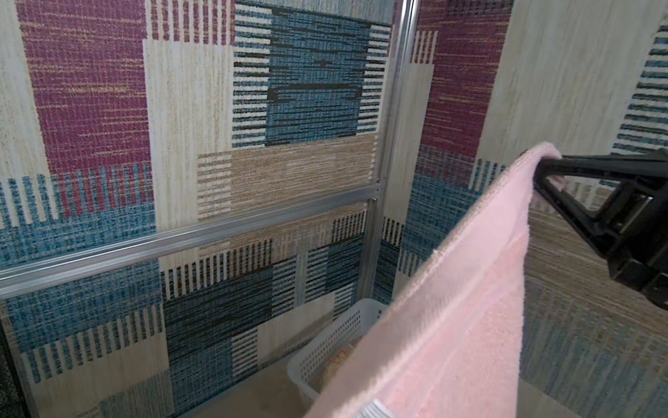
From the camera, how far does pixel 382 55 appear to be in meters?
0.813

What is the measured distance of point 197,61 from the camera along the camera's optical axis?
51.9 cm

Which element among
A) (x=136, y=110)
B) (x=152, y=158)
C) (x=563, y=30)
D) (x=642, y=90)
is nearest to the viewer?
(x=136, y=110)

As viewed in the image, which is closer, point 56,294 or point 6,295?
point 6,295

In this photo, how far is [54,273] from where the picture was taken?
1.435ft

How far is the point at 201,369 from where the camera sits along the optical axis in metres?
0.721

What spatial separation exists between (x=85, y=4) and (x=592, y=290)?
859 millimetres

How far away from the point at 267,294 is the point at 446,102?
1.796 ft

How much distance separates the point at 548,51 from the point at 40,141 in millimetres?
773

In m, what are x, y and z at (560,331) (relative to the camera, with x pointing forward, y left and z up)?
(0.717, -0.417, -0.215)

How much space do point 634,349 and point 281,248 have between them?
0.640 meters

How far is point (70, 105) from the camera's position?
1.381 feet

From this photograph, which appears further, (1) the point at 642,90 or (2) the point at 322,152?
(2) the point at 322,152

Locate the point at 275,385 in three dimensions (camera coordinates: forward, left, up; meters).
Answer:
(0.793, 0.138, -0.379)

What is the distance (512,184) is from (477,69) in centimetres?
56.0

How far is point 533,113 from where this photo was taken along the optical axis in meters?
0.681

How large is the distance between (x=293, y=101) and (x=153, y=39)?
0.268 m

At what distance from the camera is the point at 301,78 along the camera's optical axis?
67.1 centimetres

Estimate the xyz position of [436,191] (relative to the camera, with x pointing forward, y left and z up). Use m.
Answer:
(0.844, -0.222, 0.036)

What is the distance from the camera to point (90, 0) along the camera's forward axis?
40.3 cm

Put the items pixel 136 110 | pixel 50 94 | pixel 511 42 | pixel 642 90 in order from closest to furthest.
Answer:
pixel 50 94, pixel 136 110, pixel 642 90, pixel 511 42

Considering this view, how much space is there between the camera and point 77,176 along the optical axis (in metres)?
0.452

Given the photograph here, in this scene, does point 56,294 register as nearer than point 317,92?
Yes
